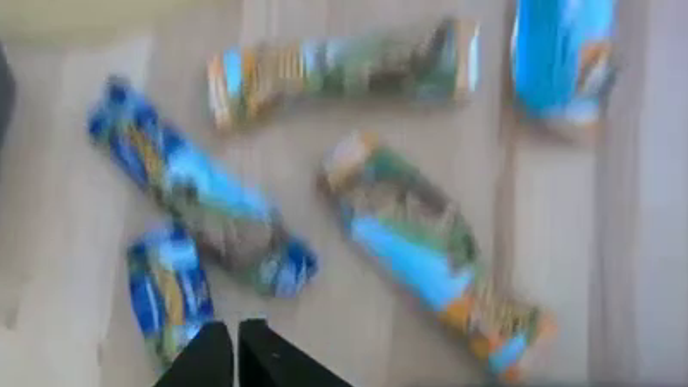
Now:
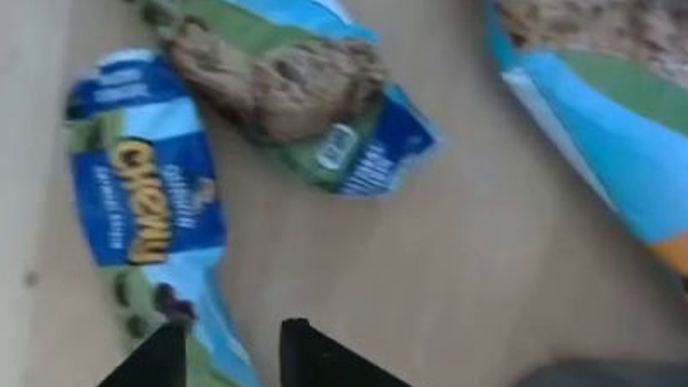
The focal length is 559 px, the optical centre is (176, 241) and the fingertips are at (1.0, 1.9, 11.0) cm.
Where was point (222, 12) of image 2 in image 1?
[207, 209]
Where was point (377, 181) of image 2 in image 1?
[290, 286]
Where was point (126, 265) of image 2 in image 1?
[161, 337]
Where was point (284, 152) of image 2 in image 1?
[243, 274]
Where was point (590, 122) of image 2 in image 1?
[397, 251]
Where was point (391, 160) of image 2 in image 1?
[295, 275]
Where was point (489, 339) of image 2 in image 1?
[372, 376]
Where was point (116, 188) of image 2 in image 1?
[156, 295]
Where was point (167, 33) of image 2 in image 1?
[180, 218]
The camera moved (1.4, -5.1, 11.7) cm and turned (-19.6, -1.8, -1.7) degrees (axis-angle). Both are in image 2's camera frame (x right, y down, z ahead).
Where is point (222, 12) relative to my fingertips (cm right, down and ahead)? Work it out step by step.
Same point in image 1: (207, 209)
Lens distortion: small
With the camera's turn undone = (207, 209) rotated by (19.6, 1.8, 1.7) degrees = (232, 6)
Parallax in x = 232 - 222 = 10 px
Pixels from centre = 232 - 176 = 56 px
Depth = (focal length * move right - pixels from centre * move ahead) / parallax = (559 * 1.4 - 56 * 11.7) / 10 = (782.6 - 655.2) / 10 = 127.4 / 10 = 12.7 cm
Right of the camera = (x - centre x) * depth / focal length = (222 - 176) * 12.7 / 559 = 1.0 cm
Down from the camera = (y - centre y) * depth / focal length = (12 - 241) * 12.7 / 559 = -5.2 cm
From the fingertips = (right, down, depth) - fingertips = (1.0, -5.2, 12.7) - (1.0, 1.9, 11.0) = (0.0, -7.1, 1.7) cm
If I closed now, would that point be between the fingertips? no
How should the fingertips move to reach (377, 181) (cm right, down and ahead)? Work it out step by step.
Same point in image 1: (290, 286)
Lens distortion: small
With the camera's turn undone = (290, 286) rotated by (19.6, 1.8, 1.7) degrees = (314, 95)
Parallax in y = 95 - 181 = -86 px
Pixels from centre = 95 - 241 = -146 px
Depth = (focal length * move down - pixels from centre * move ahead) / parallax = (559 * (-5.1) - (-146) * 11.7) / (-86) = (-2850.9 - (-1708.2)) / (-86) = -1142.7 / (-86) = 13.3 cm
Right of the camera = (x - centre x) * depth / focal length = (377 - 176) * 13.3 / 559 = 4.8 cm
Down from the camera = (y - centre y) * depth / focal length = (181 - 241) * 13.3 / 559 = -1.4 cm
From the fingertips = (right, down, depth) - fingertips = (4.8, -1.4, 13.3) - (1.0, 1.9, 11.0) = (3.8, -3.3, 2.3) cm
If I closed now, would that point be between the fingertips? no
